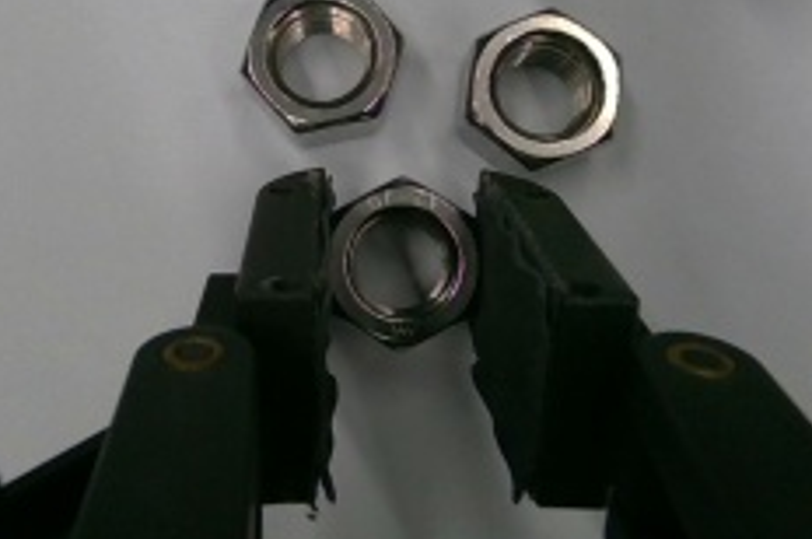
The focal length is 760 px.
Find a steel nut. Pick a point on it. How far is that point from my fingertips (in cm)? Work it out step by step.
Where the fingertips would meet: pixel (384, 219), depth ≈ 11.2 cm
Steel nut: pixel (327, 8), depth ≈ 10.5 cm
Forward = object depth - fingertip depth = 10.5 - 11.2 = -0.7 cm
Right of the fingertips ≈ -0.8 cm
Down from the fingertips ≈ -2.9 cm
Straight-line distance = sqrt(forward^2 + right^2 + down^2) = sqrt((-0.7)^2 + (-0.8)^2 + (-2.9)^2) = 3.1 cm
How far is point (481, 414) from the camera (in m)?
0.107
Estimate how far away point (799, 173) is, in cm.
10.9
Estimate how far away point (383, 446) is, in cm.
10.6
